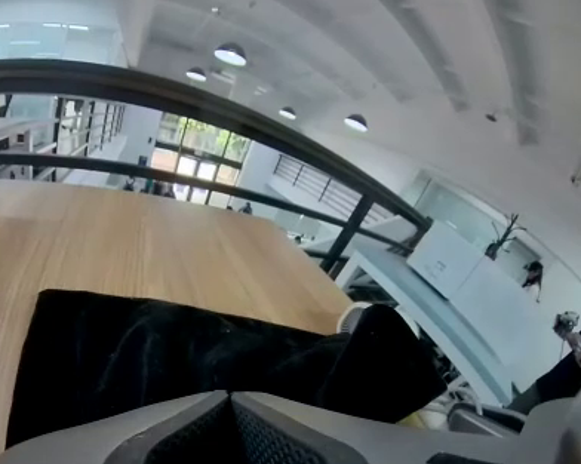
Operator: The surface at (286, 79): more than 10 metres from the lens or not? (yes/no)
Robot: No.
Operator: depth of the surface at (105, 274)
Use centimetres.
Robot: That's 19.2 centimetres.
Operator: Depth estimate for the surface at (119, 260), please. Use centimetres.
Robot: 22.4 centimetres or so.
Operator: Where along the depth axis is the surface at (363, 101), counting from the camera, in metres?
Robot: Close to 5.815 metres.
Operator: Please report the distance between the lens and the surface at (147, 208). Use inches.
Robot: The camera is 15.2 inches from the surface at (147, 208).
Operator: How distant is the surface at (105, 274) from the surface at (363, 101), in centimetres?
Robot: 694.6 centimetres or so.
